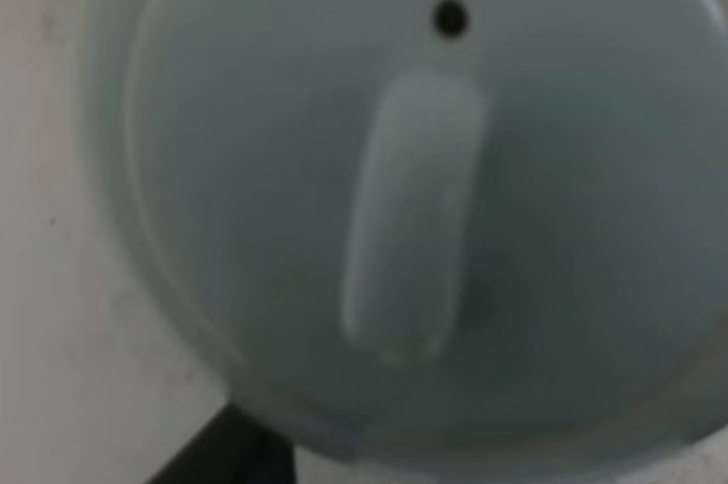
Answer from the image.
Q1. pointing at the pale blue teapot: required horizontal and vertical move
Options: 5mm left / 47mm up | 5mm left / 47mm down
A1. 5mm left / 47mm up

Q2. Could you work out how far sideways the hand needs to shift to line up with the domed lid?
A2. 1mm right

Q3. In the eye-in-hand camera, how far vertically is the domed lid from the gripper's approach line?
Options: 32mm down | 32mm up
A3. 32mm up

